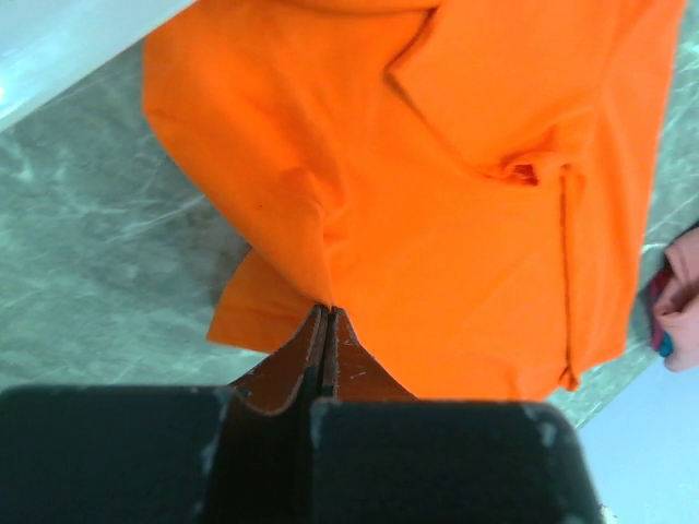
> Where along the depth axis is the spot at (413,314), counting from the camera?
0.346 m
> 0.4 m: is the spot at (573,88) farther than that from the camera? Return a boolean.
False
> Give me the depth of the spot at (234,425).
0.041 m
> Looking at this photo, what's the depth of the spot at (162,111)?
0.183 m
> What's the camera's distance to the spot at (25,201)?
0.183 m
